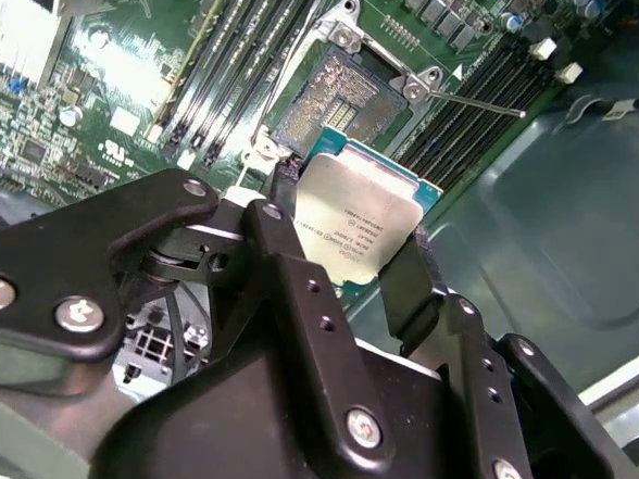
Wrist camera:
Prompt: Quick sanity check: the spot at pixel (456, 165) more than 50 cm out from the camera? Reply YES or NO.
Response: NO

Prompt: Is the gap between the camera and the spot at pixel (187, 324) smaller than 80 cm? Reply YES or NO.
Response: YES

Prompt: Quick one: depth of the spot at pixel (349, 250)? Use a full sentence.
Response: From where the picture was taken, the spot at pixel (349, 250) is about 15 cm away.

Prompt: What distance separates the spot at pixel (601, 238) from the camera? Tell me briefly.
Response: The spot at pixel (601, 238) sits 17 cm from the camera.

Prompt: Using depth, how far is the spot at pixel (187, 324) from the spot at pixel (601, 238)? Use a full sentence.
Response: A string stretched from the spot at pixel (187, 324) to the spot at pixel (601, 238) would measure 28 cm.

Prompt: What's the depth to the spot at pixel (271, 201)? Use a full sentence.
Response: The camera sees the spot at pixel (271, 201) at a depth of 12 cm.

